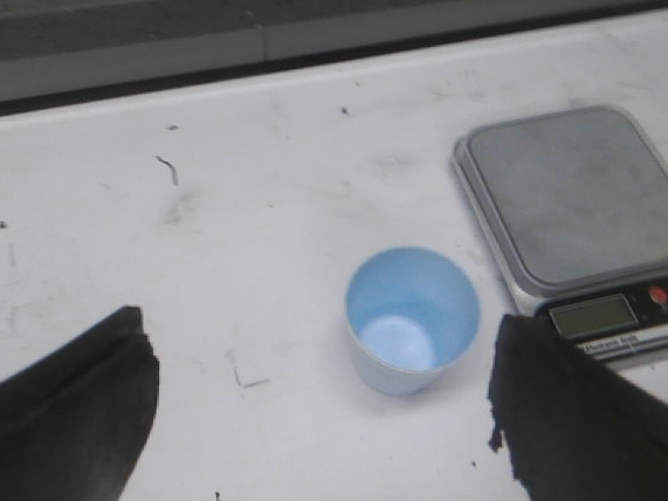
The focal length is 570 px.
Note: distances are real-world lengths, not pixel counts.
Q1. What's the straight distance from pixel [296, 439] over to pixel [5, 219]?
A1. 0.271 m

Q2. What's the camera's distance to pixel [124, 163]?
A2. 0.459 m

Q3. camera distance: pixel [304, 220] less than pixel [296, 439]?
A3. nope

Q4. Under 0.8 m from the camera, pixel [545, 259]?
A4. yep

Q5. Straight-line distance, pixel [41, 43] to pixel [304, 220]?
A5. 0.240 m

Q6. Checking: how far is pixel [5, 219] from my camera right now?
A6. 0.429 m

